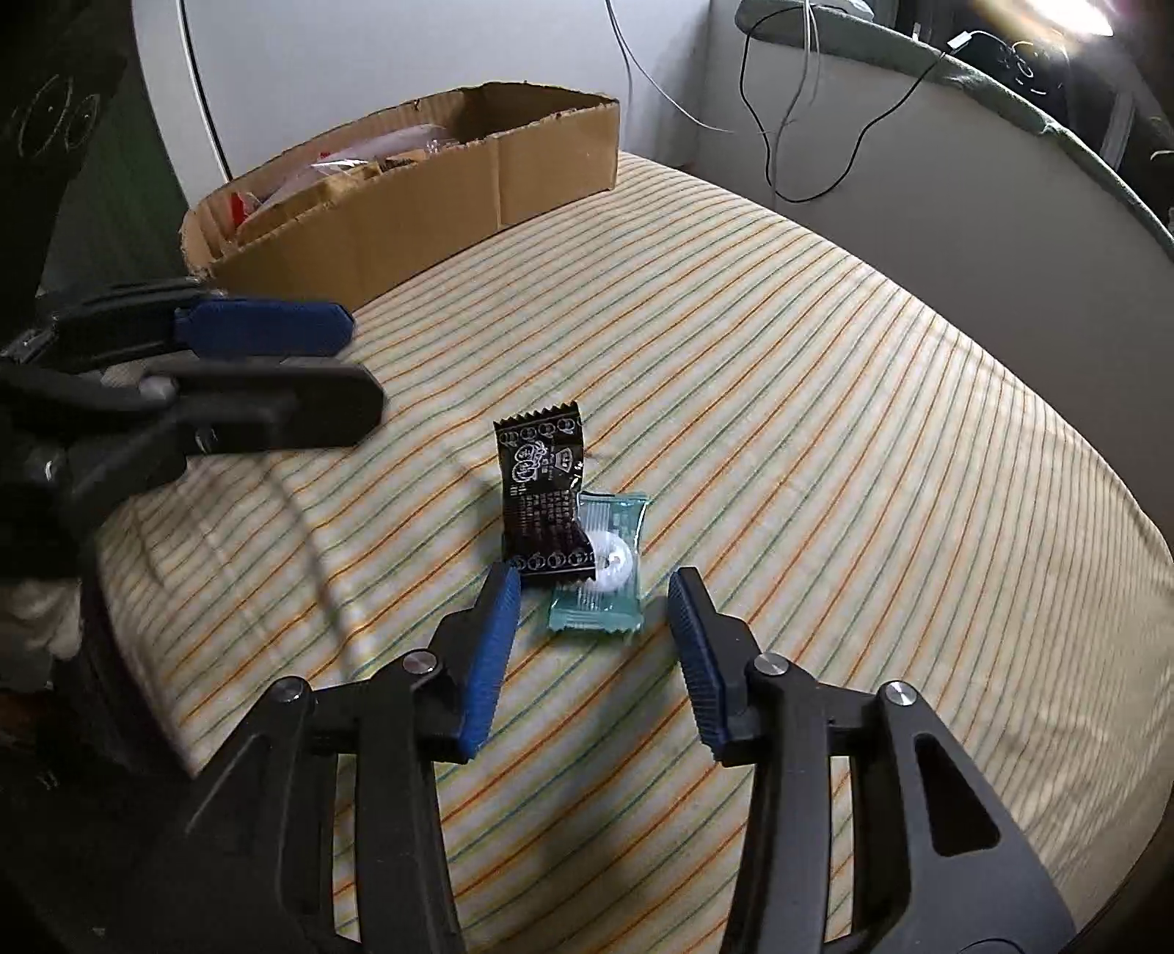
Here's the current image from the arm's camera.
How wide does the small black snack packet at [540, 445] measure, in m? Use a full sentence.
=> A gripper closing on the small black snack packet at [540, 445] needs an opening of about 0.021 m.
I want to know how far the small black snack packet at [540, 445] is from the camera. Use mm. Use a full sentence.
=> From the lens, the small black snack packet at [540, 445] is about 129 mm away.
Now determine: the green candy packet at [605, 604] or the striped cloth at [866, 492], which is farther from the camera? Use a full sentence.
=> Of the green candy packet at [605, 604] and the striped cloth at [866, 492], the more remote from the camera is the striped cloth.
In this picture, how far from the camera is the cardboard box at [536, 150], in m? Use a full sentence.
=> The range from the camera to the cardboard box at [536, 150] is 0.197 m.
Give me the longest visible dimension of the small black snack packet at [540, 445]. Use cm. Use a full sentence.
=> The maximum extent of the small black snack packet at [540, 445] is roughly 5.0 cm.
